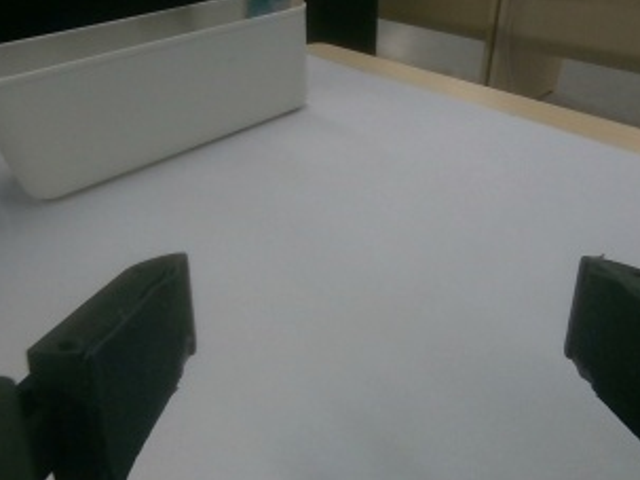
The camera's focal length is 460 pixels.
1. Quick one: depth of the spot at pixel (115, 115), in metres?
about 0.355 metres
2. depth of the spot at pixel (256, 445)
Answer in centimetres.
about 19.5 centimetres
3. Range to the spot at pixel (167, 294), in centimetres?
about 8.4 centimetres
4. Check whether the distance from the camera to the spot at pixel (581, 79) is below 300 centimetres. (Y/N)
Y
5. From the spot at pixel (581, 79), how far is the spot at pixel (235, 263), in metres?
about 2.398 metres
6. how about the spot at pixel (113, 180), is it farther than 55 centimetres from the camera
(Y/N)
N
